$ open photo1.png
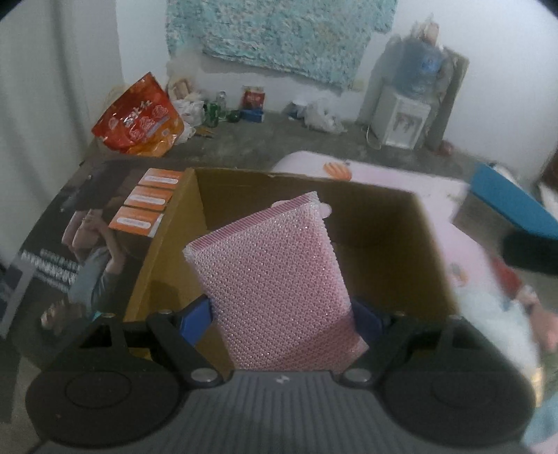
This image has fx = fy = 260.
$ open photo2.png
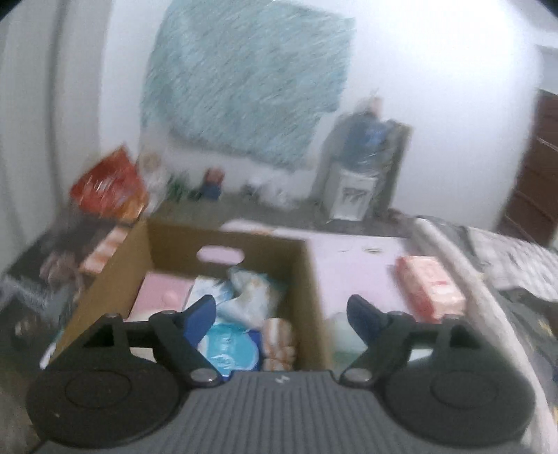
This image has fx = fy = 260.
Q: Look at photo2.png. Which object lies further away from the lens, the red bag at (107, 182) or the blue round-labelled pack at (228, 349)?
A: the red bag
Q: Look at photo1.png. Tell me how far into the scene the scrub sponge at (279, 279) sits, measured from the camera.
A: 12.4 centimeters
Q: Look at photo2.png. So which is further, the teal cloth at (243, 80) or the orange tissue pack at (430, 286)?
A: the teal cloth
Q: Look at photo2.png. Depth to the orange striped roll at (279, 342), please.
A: 33.3 centimeters
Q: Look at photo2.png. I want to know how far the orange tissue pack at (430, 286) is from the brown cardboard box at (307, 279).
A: 30.4 centimeters
